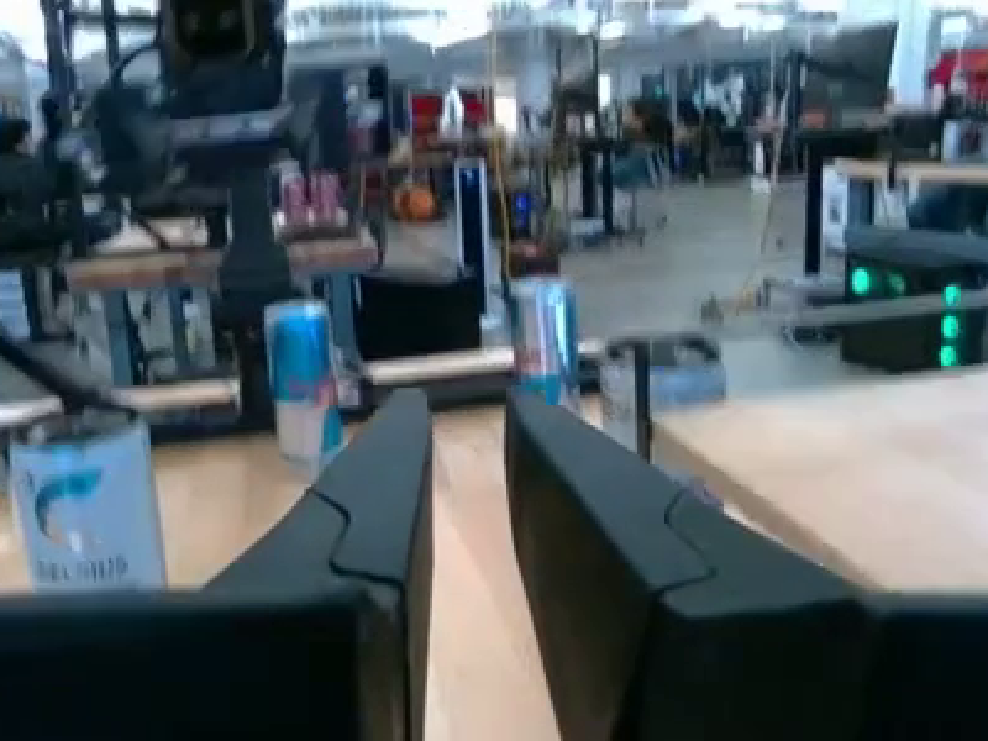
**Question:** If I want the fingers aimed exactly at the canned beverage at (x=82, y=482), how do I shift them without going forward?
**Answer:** 12.8 cm to the left, then 12.3 cm down

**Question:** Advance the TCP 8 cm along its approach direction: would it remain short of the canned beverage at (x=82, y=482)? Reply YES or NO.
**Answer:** YES

